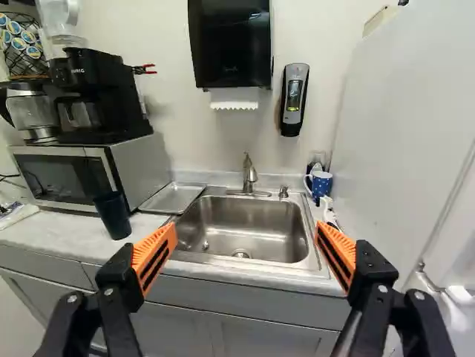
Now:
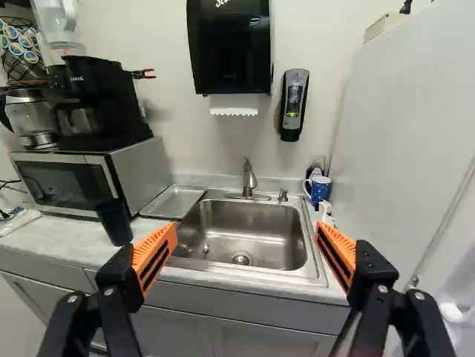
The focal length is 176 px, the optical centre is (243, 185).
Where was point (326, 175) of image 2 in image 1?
[327, 170]
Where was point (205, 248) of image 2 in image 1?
[205, 244]
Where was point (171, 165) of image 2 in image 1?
[171, 162]
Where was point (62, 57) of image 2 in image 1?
[64, 49]
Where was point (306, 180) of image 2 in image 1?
[307, 175]
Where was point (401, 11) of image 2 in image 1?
[399, 3]
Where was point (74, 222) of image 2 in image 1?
[73, 217]
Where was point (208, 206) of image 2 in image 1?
[208, 203]
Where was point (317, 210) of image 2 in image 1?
[318, 205]
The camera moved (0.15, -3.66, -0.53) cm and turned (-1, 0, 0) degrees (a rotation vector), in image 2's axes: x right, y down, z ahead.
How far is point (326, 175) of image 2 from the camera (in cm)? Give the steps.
Same point in image 1: (327, 170)
Lens distortion: small
With the camera's turn undone = (327, 170) rotated by (1, 0, 0) degrees = (327, 167)
Parallax in y = 167 − 175 = -8 px, too small to triangulate
Estimated depth ≈ 90.3 cm
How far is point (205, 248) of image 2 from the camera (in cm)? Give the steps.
Same point in image 1: (205, 244)
Lens distortion: small
With the camera's turn undone = (205, 244) rotated by (1, 0, 0) degrees = (205, 241)
Parallax in y = 241 − 248 = -7 px, too small to triangulate
Estimated depth ≈ 89.6 cm
